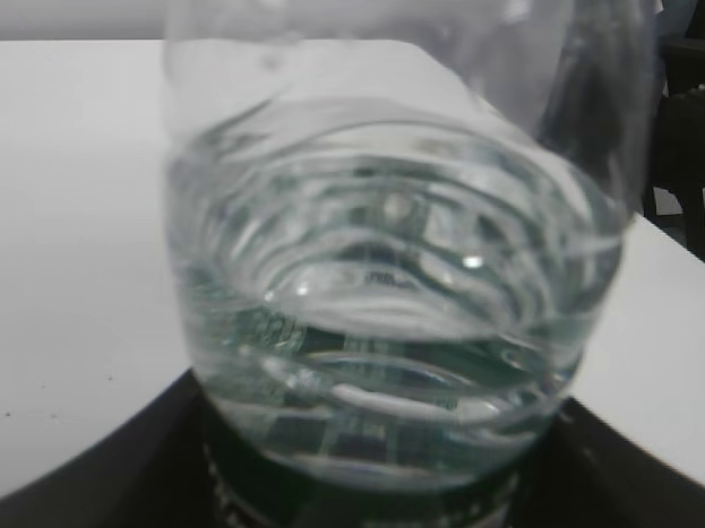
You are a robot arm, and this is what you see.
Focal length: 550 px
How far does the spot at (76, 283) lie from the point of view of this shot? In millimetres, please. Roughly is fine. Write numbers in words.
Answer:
Two hundred six millimetres.
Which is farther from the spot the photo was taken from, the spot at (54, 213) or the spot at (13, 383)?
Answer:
The spot at (54, 213).
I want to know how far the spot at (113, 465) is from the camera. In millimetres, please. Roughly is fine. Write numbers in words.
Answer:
Seventy-seven millimetres.
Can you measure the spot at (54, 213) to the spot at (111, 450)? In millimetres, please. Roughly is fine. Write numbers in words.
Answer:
One hundred ninety-three millimetres.
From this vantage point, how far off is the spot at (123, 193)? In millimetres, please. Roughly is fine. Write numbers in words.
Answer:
Two hundred fifty-nine millimetres.
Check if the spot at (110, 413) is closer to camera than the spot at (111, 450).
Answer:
No.
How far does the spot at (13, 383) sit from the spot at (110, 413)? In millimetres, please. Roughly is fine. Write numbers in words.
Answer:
Thirty-three millimetres.
